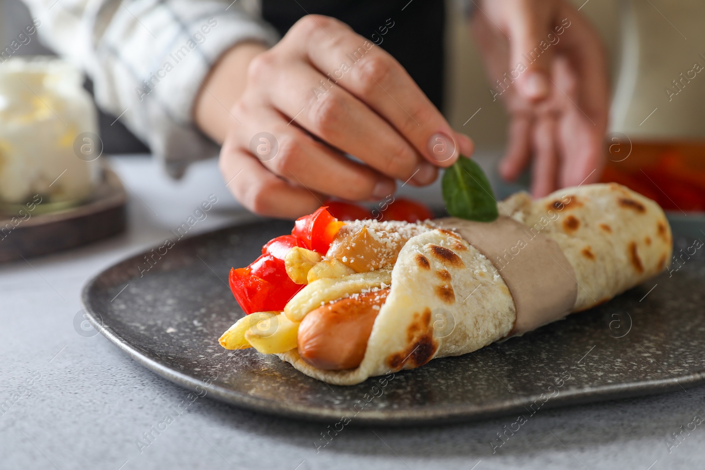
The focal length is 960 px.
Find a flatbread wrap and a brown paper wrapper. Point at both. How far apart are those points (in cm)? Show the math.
Flatbread wrap: pixel (456, 282), depth ≈ 34.6 cm
Brown paper wrapper: pixel (523, 268), depth ≈ 36.2 cm
Offset across the image ≈ 2.7 cm
Depth offset = 36.2 − 34.6 = 1.6 cm
Straight-line distance = √(offset across the image² + depth offset²) = √(2.7² + 1.6²) = 3.1 cm
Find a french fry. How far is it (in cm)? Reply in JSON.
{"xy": [240, 330], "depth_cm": 33.1}
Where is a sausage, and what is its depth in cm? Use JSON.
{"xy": [339, 331], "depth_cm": 31.5}
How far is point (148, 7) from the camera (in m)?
0.51
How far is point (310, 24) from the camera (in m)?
0.41
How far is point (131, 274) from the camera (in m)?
0.42
